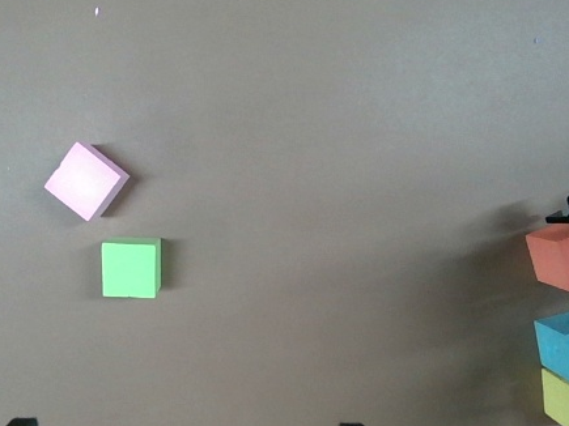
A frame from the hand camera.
Would swinging the camera right bring the orange block @ [567, 259] closer to the middle of the image?
yes
Starting from the centre of the picture, which direction leads toward the orange block @ [567, 259], left or right?
right
